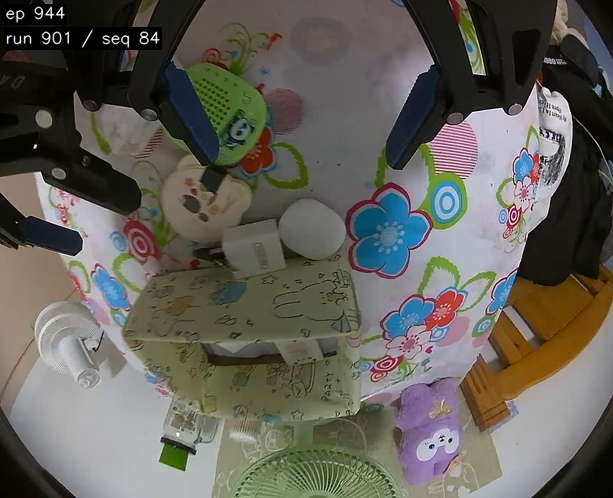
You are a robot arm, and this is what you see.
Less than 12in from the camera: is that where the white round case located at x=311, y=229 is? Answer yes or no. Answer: yes
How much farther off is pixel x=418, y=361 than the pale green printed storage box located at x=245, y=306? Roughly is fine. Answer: It's 6in deeper.
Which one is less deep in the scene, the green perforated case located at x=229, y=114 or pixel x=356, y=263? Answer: The green perforated case located at x=229, y=114, by the look of it.
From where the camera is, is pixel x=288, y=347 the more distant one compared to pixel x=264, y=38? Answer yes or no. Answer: yes
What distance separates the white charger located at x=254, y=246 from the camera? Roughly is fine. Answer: Close to 7in.
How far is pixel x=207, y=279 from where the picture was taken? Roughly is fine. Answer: 8in, roughly.
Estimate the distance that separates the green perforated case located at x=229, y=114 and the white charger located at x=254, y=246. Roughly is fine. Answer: About 4in.
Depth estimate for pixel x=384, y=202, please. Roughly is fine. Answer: The depth is 8in.
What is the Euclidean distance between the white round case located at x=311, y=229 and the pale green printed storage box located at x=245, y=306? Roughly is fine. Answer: Looks like 3in.
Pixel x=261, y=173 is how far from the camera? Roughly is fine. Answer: Depth: 7in.
